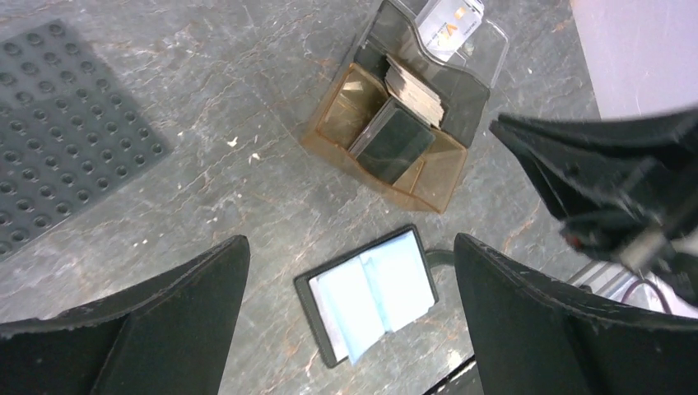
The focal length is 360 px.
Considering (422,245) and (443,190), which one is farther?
(422,245)

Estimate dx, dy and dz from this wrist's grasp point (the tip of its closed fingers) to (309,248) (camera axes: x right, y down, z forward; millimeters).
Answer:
(-46, 33, 225)

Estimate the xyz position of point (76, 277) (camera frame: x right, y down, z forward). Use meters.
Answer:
(-0.227, 0.064, 0.287)

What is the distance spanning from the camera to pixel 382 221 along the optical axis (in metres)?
0.414

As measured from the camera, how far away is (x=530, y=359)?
0.085m

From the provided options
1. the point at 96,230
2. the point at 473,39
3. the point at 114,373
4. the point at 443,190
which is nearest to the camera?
the point at 114,373

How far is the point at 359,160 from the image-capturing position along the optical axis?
0.378 m

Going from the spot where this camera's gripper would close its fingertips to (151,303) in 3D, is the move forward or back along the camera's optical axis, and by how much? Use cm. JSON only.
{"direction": "back", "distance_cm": 6.9}

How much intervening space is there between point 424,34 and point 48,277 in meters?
0.432

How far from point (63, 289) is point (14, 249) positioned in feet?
0.148

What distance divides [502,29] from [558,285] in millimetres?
522

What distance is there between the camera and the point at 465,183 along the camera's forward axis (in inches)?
18.56

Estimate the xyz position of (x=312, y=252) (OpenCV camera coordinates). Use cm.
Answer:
(-4.5, 5.6, 37.5)

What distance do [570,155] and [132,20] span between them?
1.185ft

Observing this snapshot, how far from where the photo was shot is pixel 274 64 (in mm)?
366

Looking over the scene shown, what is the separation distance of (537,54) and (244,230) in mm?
507

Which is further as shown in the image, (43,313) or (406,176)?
(406,176)

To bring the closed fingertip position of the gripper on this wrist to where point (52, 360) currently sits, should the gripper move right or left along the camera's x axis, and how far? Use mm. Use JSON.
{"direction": "left", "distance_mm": 43}

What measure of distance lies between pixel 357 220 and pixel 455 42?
240 millimetres

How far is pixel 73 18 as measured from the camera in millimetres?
293

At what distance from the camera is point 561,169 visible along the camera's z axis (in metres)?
0.188

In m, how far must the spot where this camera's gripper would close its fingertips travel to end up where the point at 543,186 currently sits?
0.155

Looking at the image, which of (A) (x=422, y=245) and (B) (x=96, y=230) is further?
(A) (x=422, y=245)

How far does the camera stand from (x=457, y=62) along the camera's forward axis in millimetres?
473

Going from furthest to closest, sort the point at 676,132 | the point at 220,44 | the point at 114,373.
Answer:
1. the point at 220,44
2. the point at 676,132
3. the point at 114,373

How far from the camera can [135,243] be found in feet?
1.002

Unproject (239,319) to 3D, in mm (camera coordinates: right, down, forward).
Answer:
(-110, 116, 341)
